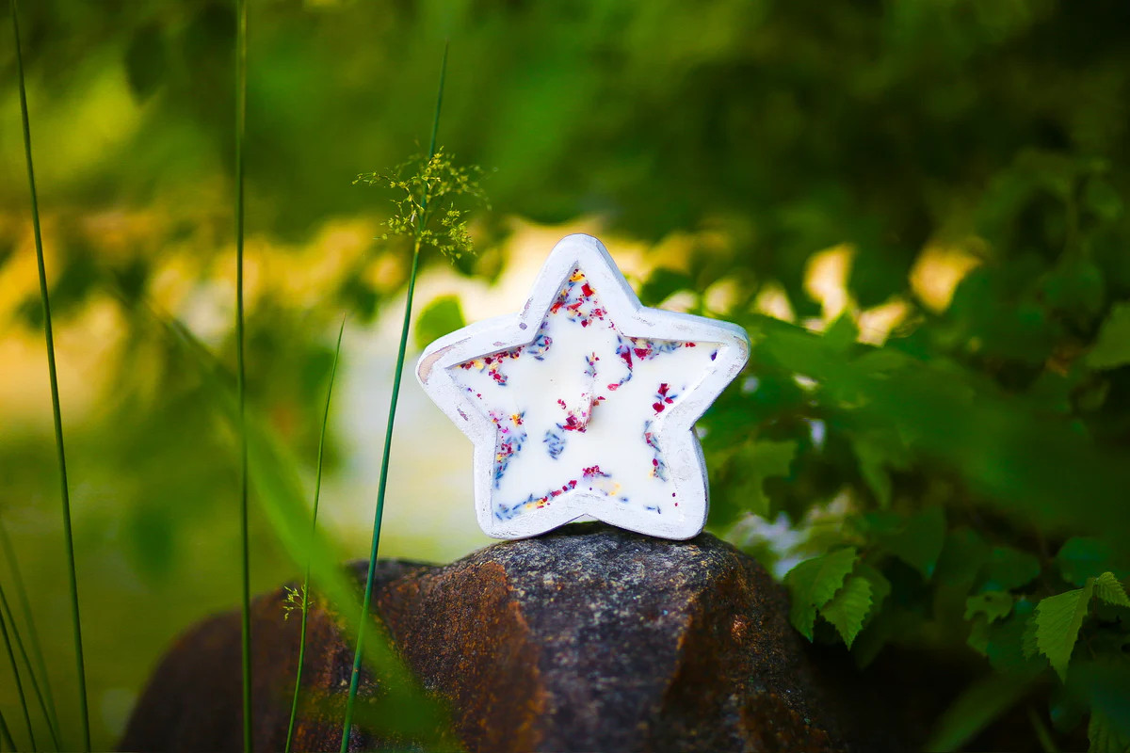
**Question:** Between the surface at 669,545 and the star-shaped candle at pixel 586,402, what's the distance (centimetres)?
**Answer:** From the surface at 669,545 to the star-shaped candle at pixel 586,402 it is 7.4 centimetres.

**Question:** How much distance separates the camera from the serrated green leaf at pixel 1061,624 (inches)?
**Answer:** The estimated depth of the serrated green leaf at pixel 1061,624 from the camera is 17.4 inches.

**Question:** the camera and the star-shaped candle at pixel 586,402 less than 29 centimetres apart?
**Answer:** Nope

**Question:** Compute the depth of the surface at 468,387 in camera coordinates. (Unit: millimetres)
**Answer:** The z-distance from the camera to the surface at 468,387 is 525 millimetres.

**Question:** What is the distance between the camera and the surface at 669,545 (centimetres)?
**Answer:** In camera coordinates, the surface at 669,545 has a depth of 51.2 centimetres.

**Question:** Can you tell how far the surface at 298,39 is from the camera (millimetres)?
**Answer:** The depth of the surface at 298,39 is 697 millimetres.

